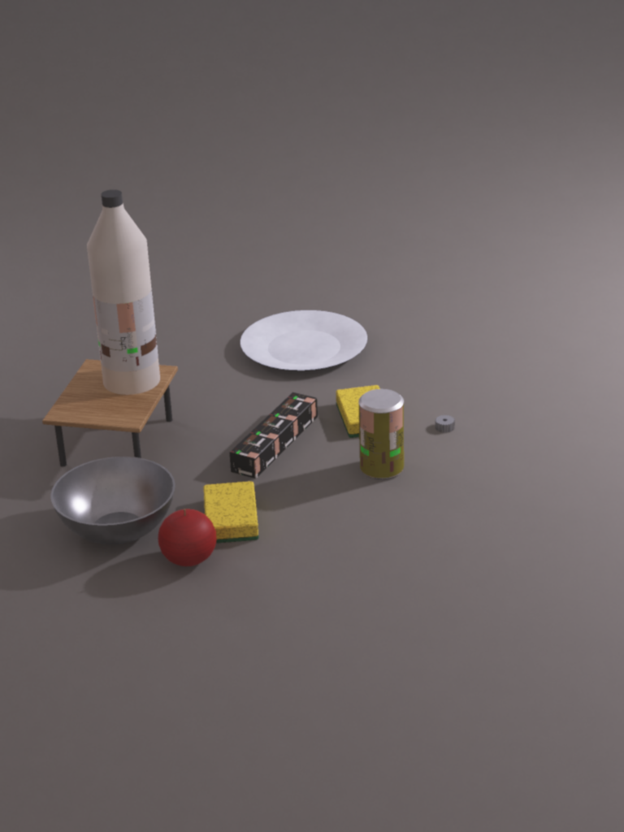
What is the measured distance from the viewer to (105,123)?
3642 mm

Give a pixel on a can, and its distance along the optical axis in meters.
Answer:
(381, 434), 2.226 meters

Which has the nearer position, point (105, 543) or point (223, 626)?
point (223, 626)

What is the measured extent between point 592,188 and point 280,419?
1.158m

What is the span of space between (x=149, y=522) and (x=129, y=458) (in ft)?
0.493

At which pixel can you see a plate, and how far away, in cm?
[303,340], 265.2 cm

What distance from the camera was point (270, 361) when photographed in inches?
101.39

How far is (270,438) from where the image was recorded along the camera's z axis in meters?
2.313

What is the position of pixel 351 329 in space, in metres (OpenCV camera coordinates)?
(0.068, -0.150, 2.657)

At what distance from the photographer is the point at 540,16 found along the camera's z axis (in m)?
4.264

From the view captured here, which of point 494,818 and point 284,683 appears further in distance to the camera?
point 284,683

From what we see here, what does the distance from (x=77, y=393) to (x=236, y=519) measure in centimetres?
36.7

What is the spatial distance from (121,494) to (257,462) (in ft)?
0.678

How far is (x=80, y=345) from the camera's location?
2671 mm

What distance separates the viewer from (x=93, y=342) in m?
2.680

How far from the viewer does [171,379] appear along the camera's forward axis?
2.380 meters

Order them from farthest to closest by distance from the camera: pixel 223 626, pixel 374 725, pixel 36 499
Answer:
1. pixel 36 499
2. pixel 223 626
3. pixel 374 725

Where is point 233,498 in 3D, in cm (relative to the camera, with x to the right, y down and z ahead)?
(-11.2, 11.8, 219.2)

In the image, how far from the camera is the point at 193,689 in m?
1.882
